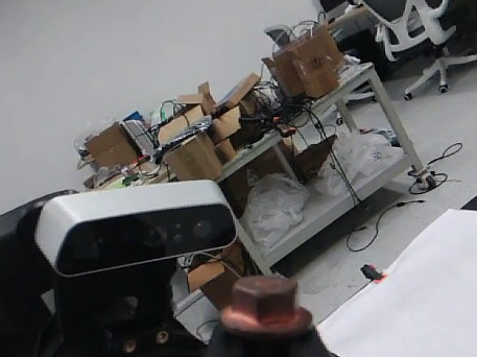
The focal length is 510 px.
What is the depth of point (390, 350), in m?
0.574
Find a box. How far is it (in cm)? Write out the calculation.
Position in the image: (194, 160)
Endpoints: (176, 174), (215, 150)
Span in the image = sqrt((215 - 176)^2 + (174 - 150)^2) = 46 px
Real span ≈ 21.0 cm
Distance from the camera = focal length * real span / span in the image = 510 * 21.0 / 46 = 232.8 cm
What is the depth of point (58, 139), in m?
3.704
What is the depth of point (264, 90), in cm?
269.5
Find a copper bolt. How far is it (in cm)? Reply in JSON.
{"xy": [266, 309], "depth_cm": 10.3}
